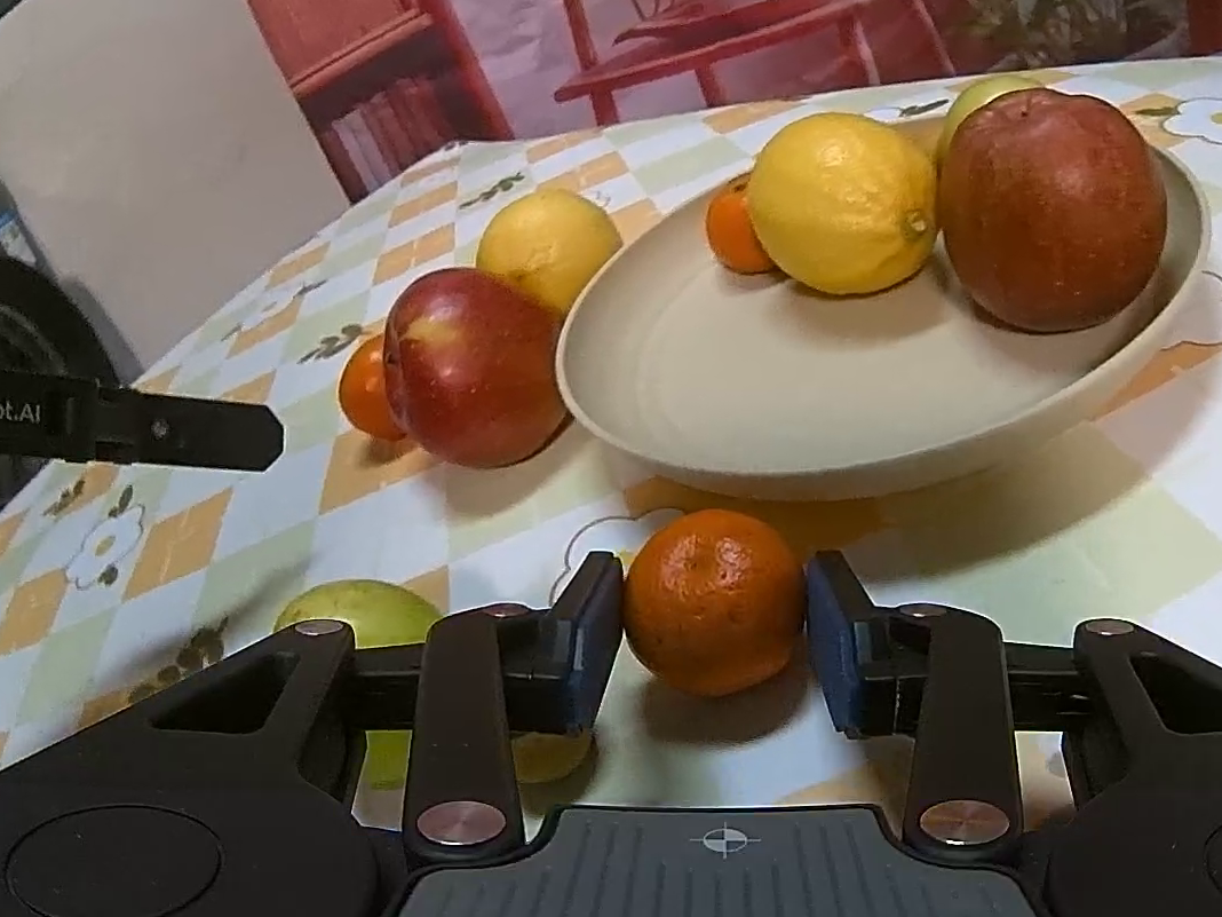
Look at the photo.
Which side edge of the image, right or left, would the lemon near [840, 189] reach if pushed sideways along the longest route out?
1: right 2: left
2: left
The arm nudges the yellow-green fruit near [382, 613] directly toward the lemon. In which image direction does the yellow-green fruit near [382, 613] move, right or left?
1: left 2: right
2: right
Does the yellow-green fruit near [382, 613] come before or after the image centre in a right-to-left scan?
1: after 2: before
1: after
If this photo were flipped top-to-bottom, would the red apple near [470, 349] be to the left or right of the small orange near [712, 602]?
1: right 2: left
2: left
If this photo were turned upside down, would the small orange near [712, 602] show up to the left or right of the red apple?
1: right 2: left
2: left
